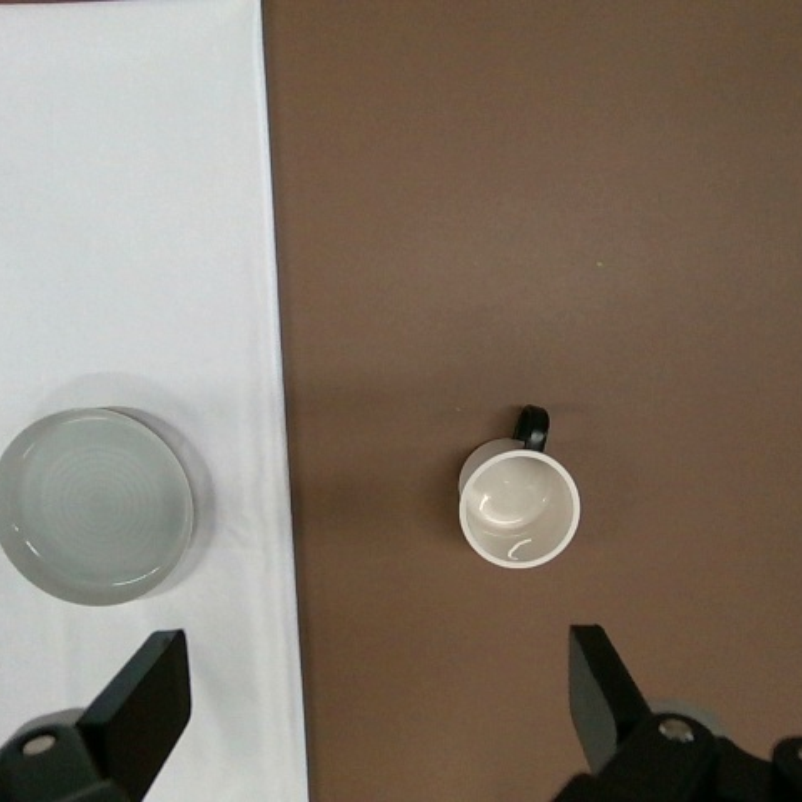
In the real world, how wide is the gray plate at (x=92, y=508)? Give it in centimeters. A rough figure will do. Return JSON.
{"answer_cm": 18}
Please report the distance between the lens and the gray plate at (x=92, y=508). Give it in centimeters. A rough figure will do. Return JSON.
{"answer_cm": 59}
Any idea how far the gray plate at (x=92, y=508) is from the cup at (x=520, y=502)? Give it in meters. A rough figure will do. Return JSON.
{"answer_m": 0.39}
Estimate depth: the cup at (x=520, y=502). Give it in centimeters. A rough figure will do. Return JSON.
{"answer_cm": 59}
